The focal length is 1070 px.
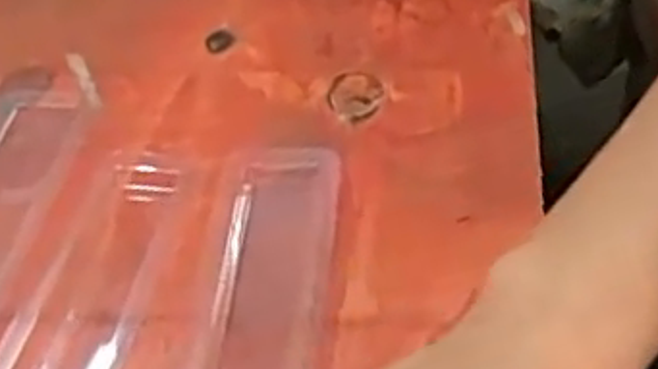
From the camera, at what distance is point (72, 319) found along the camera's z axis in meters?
0.39

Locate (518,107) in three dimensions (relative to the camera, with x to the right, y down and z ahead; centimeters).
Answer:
(7.9, -3.2, 45.0)

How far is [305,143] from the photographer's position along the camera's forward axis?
44.1 centimetres

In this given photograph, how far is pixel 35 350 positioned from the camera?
0.38 metres

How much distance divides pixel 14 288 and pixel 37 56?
140 millimetres

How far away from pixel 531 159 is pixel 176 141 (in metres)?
0.15

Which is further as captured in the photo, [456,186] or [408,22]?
[408,22]

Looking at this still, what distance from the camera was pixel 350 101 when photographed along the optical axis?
1.515ft

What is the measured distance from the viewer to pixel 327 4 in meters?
0.51

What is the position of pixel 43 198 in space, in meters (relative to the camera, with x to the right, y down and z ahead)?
(-0.114, 0.005, 0.430)

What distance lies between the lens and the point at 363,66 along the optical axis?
0.48 metres

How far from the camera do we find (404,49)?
483mm

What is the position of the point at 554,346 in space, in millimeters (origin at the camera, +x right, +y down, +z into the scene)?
(59, 42, 278)

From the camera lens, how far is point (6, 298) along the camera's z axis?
0.40 metres

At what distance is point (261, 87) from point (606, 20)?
0.61m

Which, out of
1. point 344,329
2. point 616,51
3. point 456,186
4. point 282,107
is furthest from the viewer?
point 616,51

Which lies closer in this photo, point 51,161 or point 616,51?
point 51,161

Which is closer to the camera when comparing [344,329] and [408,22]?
[344,329]

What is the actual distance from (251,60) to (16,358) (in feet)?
0.58

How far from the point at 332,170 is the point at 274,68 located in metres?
0.08

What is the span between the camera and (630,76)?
1.07m

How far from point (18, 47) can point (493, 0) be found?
223mm

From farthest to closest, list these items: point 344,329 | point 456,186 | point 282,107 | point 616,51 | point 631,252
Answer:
point 616,51 → point 282,107 → point 456,186 → point 344,329 → point 631,252
